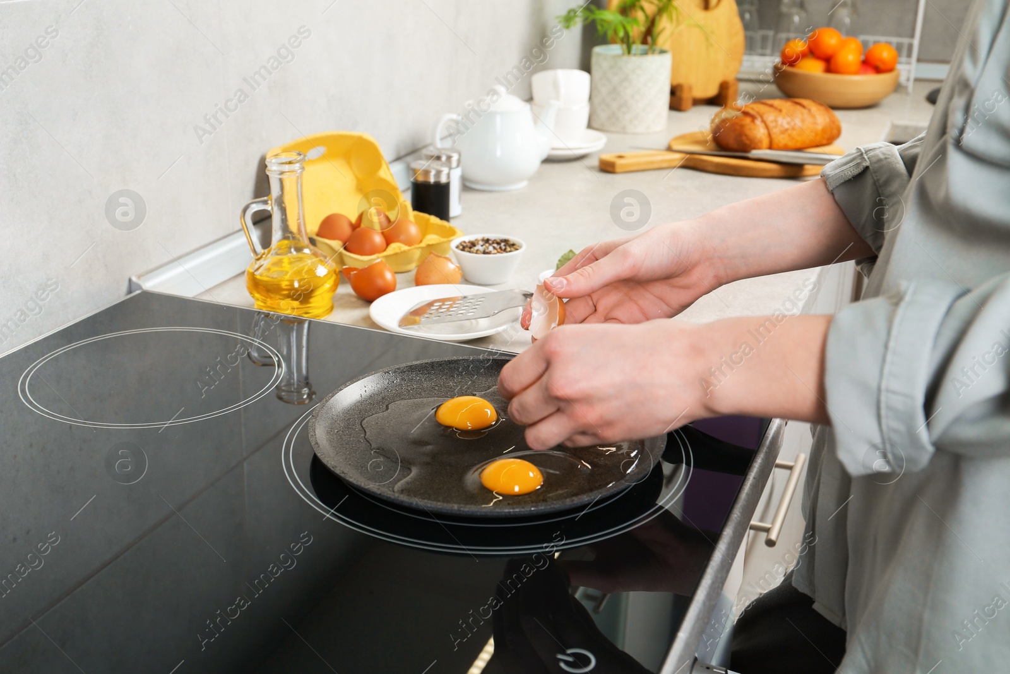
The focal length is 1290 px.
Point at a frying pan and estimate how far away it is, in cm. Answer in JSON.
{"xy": [454, 455], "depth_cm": 97.4}
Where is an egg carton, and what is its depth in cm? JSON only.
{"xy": [358, 190], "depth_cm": 148.7}
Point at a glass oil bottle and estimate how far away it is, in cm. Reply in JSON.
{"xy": [288, 249], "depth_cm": 120.5}
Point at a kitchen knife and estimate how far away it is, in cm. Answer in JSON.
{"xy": [765, 156], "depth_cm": 174.6}
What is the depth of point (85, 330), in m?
1.160
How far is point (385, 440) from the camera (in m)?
0.987
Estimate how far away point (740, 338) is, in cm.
84.5
